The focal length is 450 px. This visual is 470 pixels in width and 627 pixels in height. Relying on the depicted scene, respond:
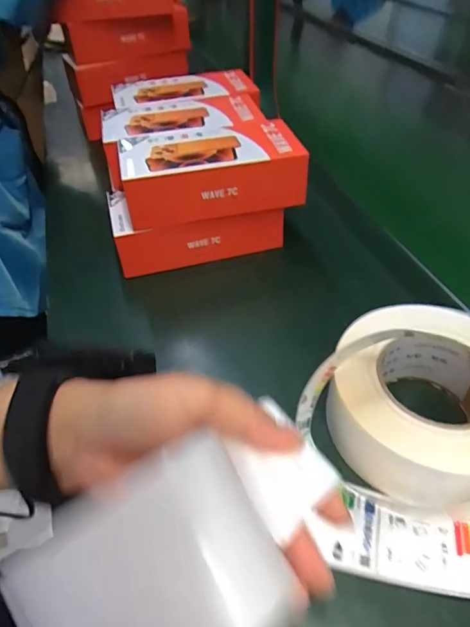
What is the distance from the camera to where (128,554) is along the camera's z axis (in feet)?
0.405

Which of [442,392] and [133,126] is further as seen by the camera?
[133,126]

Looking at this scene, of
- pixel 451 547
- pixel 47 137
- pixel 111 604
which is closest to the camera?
pixel 111 604

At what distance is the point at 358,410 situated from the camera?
0.981 feet

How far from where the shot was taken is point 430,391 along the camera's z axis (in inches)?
14.88

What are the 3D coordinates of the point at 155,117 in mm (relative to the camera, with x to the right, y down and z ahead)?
(-90, -224, 514)

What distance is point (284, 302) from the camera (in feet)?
2.047

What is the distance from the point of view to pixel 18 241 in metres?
0.756

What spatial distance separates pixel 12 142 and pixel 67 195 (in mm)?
108

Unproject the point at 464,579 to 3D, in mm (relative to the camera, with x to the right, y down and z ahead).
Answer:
(136, 158, 267)

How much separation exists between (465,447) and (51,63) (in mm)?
1204

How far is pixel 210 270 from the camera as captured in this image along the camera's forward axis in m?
0.527

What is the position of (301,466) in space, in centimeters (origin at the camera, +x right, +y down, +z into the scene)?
(3.2, 7.3, 21.4)

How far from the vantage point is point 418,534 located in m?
0.293

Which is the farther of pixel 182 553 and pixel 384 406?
pixel 384 406

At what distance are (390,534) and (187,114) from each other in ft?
1.512

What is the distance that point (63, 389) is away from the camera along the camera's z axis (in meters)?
0.215

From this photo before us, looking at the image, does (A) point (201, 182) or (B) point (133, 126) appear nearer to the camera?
(A) point (201, 182)

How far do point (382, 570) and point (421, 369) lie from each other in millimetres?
157

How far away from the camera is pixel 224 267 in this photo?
0.531 m

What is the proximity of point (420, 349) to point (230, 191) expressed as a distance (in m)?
0.229

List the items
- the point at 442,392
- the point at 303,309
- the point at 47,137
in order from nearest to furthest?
the point at 442,392 → the point at 303,309 → the point at 47,137
